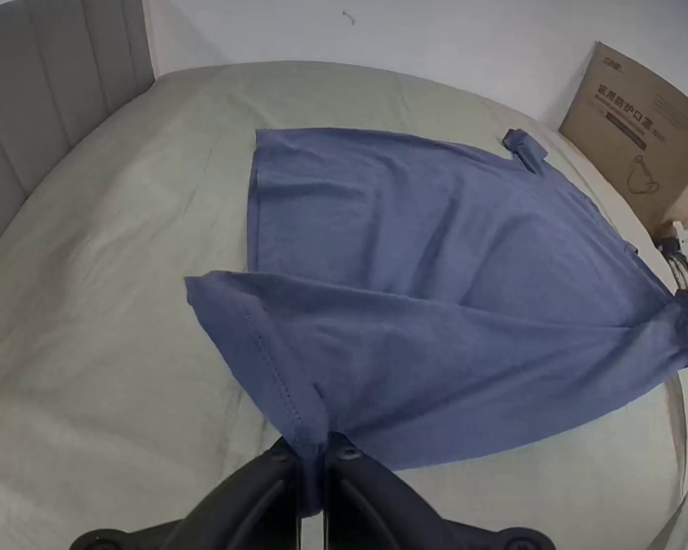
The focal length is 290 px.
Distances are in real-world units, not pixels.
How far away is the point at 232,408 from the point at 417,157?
353mm

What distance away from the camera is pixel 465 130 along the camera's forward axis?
0.505 metres

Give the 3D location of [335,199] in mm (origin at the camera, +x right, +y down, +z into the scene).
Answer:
(-7, -74, 276)

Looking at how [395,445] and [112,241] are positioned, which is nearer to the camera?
[395,445]

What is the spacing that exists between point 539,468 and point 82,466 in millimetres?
329

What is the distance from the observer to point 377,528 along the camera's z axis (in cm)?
5.0

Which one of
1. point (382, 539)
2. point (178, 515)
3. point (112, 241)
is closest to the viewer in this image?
point (382, 539)

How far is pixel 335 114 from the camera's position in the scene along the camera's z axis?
0.433 meters

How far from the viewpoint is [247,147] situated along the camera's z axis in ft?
1.088

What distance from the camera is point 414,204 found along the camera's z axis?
0.290 m

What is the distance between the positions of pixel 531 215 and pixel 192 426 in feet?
1.415

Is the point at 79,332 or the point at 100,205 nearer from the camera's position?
the point at 79,332

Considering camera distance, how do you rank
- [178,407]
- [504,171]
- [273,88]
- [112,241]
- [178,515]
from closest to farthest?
[178,515]
[178,407]
[112,241]
[504,171]
[273,88]

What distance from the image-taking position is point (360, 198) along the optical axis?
0.921 feet

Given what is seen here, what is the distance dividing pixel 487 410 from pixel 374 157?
0.975 ft

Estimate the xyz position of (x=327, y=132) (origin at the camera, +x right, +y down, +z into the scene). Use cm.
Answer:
(-1.8, -19.5, 36.5)

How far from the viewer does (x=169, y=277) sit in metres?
0.200

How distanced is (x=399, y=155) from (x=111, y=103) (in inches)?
25.35

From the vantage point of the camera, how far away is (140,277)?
0.197 meters

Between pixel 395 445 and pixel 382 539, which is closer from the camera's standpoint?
pixel 382 539

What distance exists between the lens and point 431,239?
0.259 metres

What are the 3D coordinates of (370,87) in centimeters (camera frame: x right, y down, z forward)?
(7.1, -43.7, 58.8)

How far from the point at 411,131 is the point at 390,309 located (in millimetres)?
358
